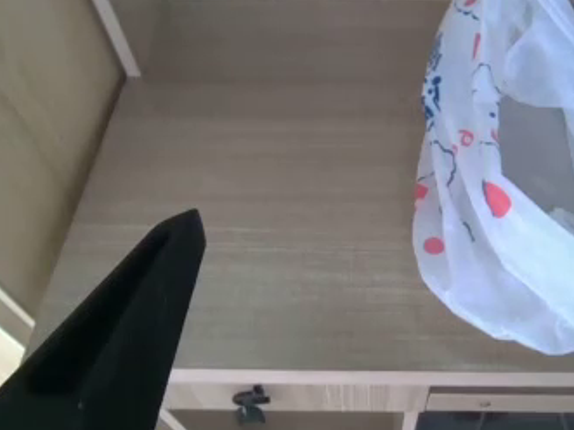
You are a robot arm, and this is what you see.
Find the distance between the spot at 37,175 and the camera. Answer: 51.7 centimeters
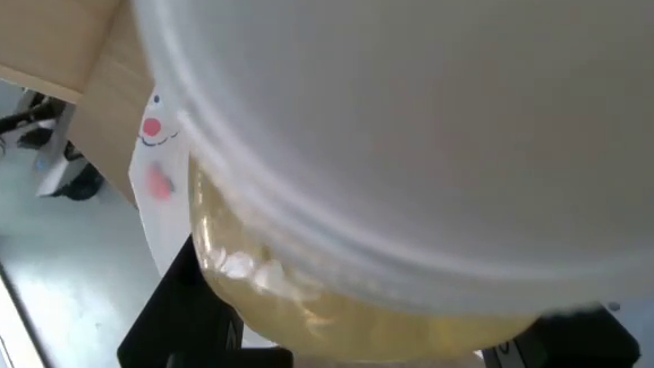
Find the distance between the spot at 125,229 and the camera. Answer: 157.0 centimeters
